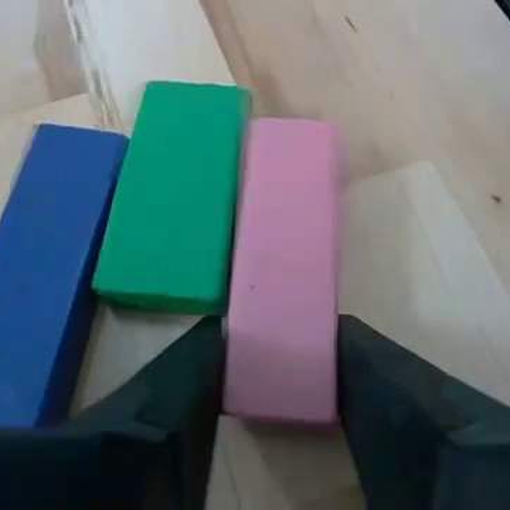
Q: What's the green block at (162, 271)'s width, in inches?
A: The estimated width of the green block at (162, 271) is 1.1 in.
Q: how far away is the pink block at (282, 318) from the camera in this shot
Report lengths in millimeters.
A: From the lens, the pink block at (282, 318) is about 94 mm away.
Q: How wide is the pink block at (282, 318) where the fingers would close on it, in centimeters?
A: The breadth of the pink block at (282, 318) is about 2.2 cm.
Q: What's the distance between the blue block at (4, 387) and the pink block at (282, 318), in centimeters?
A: A string stretched from the blue block at (4, 387) to the pink block at (282, 318) would measure 5.8 cm.
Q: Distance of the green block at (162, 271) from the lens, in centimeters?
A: The distance from the camera to the green block at (162, 271) is 9.9 cm.
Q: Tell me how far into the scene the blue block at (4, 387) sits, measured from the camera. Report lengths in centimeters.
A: The blue block at (4, 387) appears at a camera distance of 9.2 cm.
